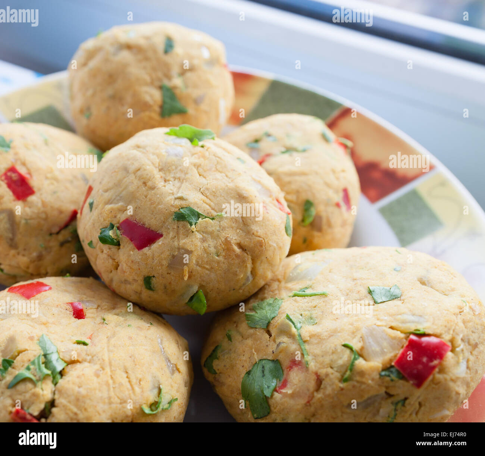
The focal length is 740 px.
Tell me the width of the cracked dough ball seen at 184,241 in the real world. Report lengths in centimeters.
6.2cm, roughly.
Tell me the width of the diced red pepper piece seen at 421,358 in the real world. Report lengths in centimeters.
1.1cm, roughly.
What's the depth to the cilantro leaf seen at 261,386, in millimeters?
It's about 214mm away.
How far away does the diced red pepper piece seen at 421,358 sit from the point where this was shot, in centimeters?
Maybe 20.0cm.
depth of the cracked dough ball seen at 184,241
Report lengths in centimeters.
It's 21.3cm away.
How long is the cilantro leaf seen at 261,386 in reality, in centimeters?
Approximately 1.7cm.
